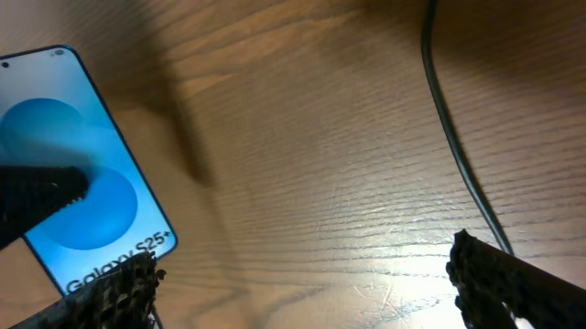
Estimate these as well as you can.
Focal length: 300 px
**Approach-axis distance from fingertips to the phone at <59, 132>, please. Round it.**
roughly 0.10m

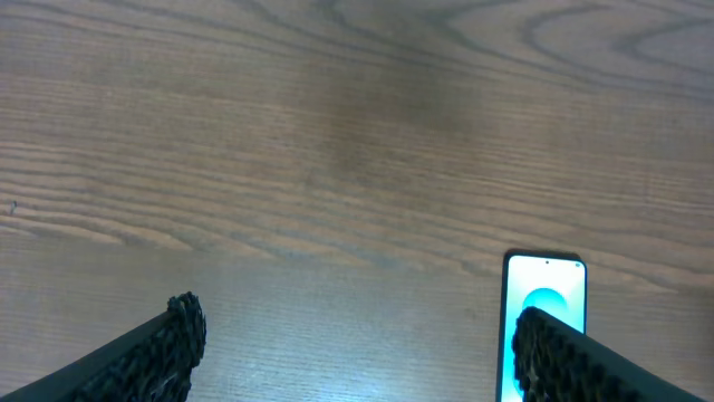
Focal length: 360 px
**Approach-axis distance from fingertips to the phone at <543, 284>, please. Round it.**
roughly 0.19m

